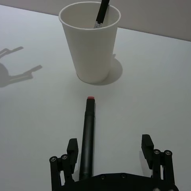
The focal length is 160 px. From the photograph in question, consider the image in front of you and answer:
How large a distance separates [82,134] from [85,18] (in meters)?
0.194

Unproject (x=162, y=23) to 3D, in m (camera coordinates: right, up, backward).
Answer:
(0.169, 0.181, -0.382)

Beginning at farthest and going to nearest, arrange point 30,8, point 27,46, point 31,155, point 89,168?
point 30,8 → point 27,46 → point 31,155 → point 89,168

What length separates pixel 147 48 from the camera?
0.368m

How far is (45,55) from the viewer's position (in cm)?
34.9

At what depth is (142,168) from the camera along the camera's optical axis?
0.668 feet

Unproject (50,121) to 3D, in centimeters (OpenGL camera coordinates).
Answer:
(-6.8, -3.9, -24.5)

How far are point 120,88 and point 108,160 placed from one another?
131mm

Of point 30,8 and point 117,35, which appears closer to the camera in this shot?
point 117,35

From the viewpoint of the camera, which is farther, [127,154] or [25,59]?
[25,59]

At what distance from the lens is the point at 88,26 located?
10.93 inches

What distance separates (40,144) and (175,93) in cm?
24.5

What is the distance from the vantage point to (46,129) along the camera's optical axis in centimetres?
23.6

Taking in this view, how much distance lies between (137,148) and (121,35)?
29.7 cm

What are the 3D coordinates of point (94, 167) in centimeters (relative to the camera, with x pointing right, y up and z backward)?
(-0.1, -9.4, -20.3)

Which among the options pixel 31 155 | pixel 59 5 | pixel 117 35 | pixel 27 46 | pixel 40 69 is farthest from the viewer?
pixel 59 5

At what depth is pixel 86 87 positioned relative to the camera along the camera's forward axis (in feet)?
0.950

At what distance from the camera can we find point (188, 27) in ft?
1.201

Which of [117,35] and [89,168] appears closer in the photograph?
[89,168]

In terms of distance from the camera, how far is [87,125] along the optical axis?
0.223 m

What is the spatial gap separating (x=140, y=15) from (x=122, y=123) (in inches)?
11.56

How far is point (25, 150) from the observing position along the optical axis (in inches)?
8.54

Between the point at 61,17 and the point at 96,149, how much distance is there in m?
0.194
